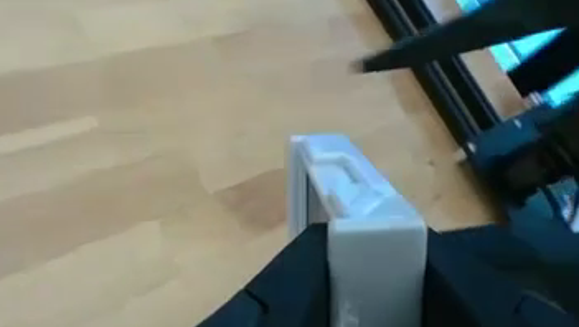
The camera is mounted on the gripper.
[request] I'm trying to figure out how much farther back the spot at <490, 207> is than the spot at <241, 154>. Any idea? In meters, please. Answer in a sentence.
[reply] It's 0.13 m deeper.
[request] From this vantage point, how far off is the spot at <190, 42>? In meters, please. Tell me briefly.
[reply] Looks like 0.49 m.
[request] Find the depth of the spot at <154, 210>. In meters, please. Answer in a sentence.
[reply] The spot at <154, 210> sits about 0.40 m away.
